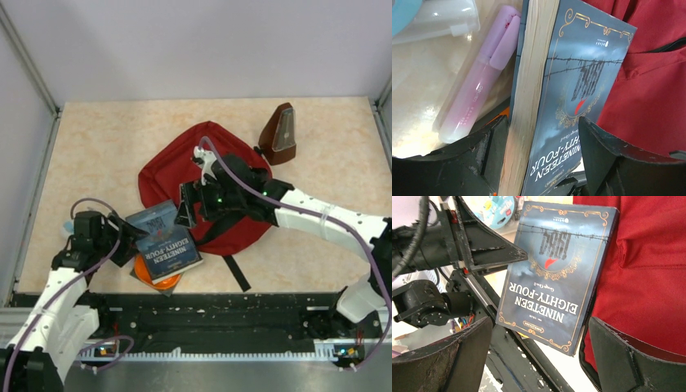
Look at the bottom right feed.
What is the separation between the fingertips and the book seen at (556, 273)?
I estimate 12.6 cm.
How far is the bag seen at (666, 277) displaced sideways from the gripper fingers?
Just about 13.8 cm right.
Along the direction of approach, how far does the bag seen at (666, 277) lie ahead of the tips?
About 5.9 cm, forward only.
